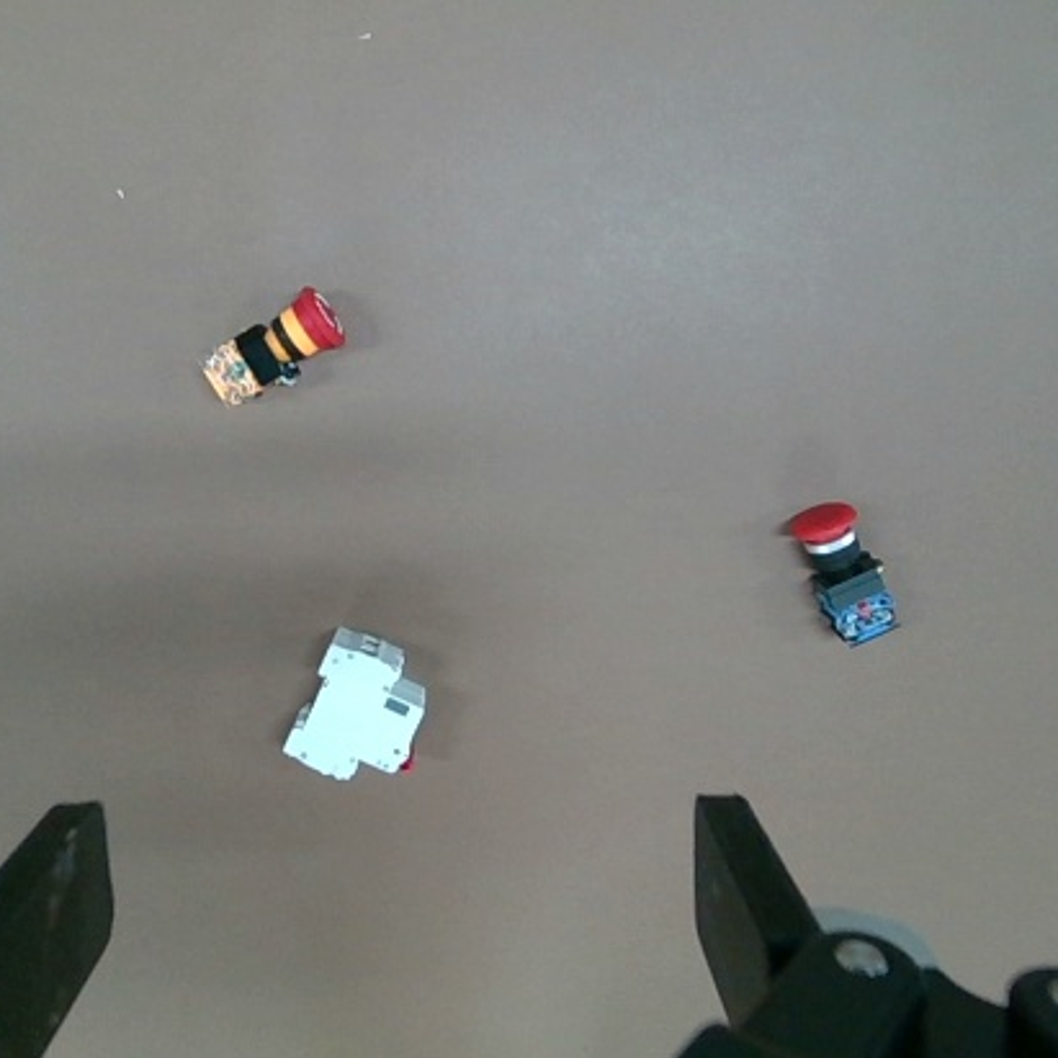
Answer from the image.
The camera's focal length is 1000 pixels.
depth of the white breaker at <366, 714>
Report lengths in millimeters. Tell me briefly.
The depth of the white breaker at <366, 714> is 576 mm.
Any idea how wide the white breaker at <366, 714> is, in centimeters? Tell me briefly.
The real width of the white breaker at <366, 714> is roughly 6.0 cm.
